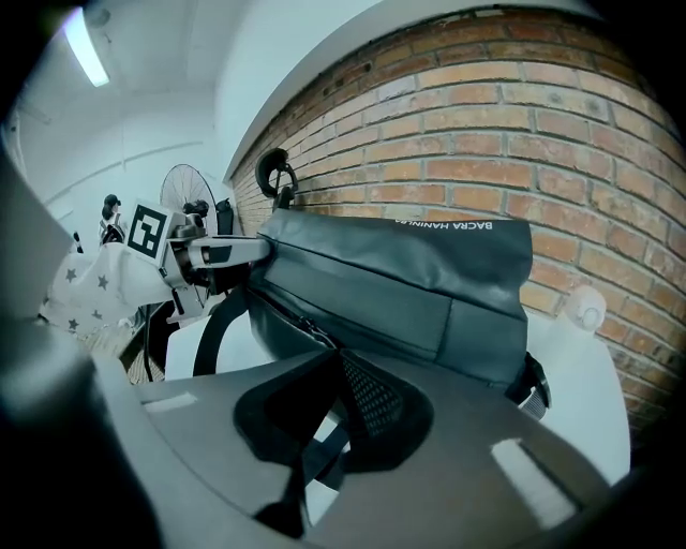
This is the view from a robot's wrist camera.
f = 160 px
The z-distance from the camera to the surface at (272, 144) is 775 mm.
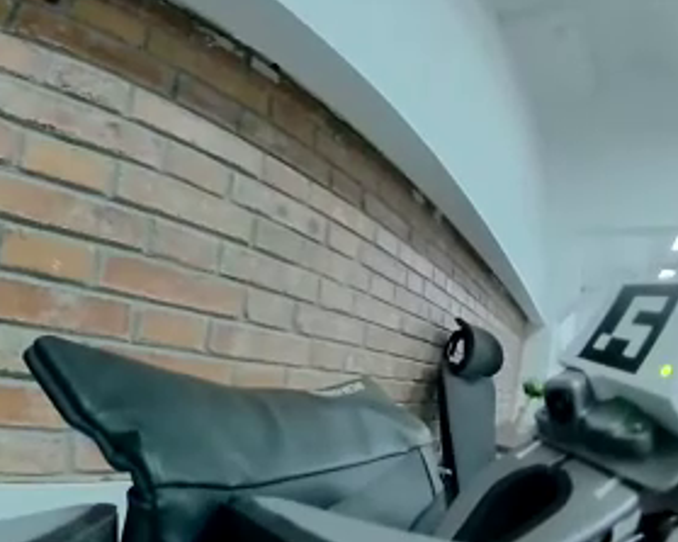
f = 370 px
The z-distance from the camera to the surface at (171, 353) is 445 mm.
